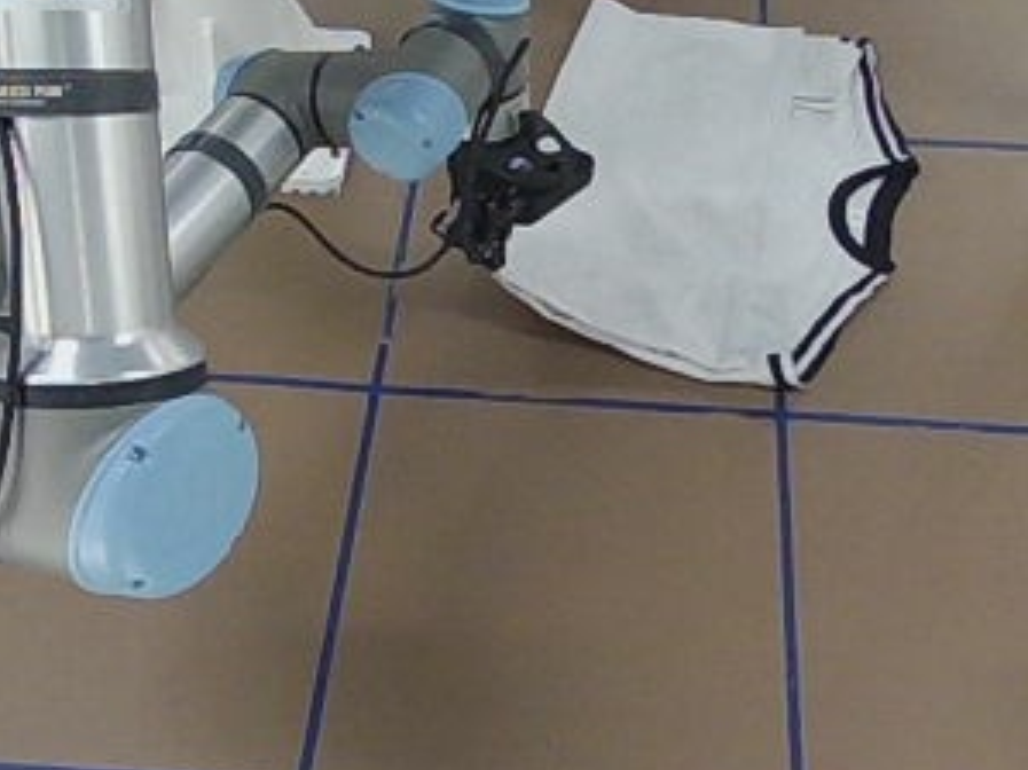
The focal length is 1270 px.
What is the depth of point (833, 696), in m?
1.071
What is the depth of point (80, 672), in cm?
108.2
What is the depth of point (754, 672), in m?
1.083
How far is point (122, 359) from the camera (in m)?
0.669
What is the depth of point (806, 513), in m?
1.176
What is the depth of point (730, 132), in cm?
146.6
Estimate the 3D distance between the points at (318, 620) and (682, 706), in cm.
32.4
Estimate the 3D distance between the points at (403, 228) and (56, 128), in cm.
75.2
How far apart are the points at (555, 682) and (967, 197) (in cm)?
74.2
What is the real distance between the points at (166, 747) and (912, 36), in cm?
119.6
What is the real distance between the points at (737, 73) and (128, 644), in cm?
94.6
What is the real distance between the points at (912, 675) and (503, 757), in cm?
35.5
